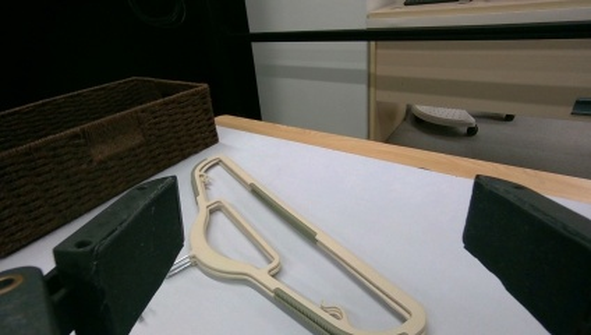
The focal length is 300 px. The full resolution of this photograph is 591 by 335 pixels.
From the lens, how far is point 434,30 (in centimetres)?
96.6

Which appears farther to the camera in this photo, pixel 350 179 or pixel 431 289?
pixel 350 179

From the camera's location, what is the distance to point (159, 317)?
28.6cm

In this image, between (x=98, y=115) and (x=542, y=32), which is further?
(x=542, y=32)

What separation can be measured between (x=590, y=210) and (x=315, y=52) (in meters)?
1.401

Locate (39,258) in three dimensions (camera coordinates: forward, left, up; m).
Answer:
(0.374, 0.318, -0.114)

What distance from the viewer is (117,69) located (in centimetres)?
111.0

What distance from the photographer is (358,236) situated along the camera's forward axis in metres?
0.349

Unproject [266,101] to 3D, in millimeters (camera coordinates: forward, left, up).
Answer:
(1839, 170, 399)

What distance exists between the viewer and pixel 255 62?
5.722 feet

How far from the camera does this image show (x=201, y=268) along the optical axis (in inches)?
13.14

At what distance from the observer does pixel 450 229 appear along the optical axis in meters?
0.340

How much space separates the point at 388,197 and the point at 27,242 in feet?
1.576

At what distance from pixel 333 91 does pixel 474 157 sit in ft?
2.658

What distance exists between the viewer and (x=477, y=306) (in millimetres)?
260

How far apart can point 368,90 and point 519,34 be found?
73.4cm

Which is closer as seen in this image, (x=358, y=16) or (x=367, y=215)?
(x=367, y=215)
